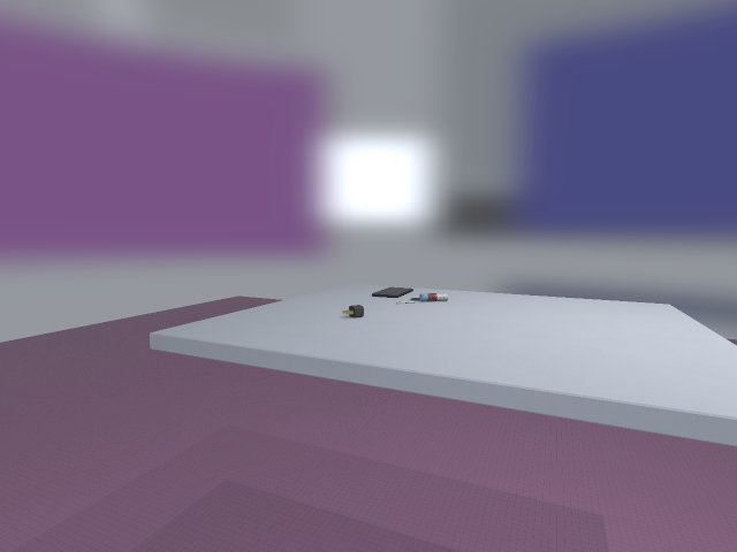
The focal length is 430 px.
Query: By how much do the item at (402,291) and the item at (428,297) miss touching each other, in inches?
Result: 3 inches
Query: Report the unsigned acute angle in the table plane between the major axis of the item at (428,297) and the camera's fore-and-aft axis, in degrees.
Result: 79°
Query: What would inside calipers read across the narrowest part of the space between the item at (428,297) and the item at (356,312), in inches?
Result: 9 inches
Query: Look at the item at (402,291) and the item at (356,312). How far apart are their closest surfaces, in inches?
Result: 10 inches
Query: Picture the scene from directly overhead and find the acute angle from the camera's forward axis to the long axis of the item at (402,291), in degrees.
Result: 22°
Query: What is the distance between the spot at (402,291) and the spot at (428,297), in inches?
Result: 6 inches
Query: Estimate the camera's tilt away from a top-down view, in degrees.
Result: 84°
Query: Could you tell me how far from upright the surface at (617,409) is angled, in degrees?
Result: 0°
